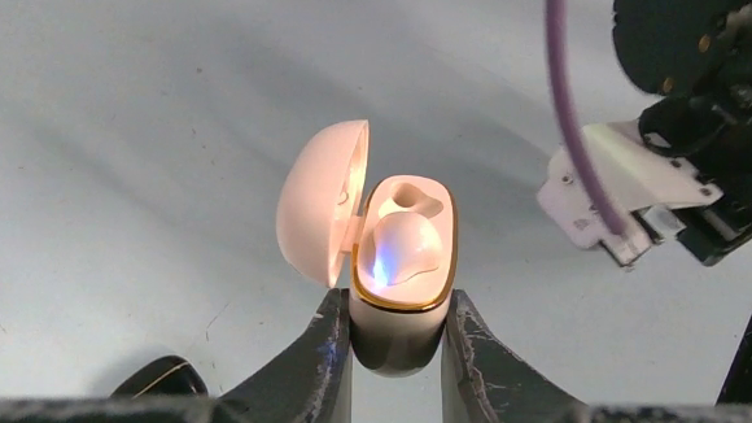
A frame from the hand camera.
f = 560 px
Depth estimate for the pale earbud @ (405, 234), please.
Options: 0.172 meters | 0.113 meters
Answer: 0.113 meters
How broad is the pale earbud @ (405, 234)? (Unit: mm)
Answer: 13 millimeters
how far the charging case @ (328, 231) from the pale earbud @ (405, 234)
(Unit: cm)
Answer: 1.6 centimeters
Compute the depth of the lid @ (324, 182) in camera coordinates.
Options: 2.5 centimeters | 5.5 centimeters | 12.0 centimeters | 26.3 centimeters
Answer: 12.0 centimeters
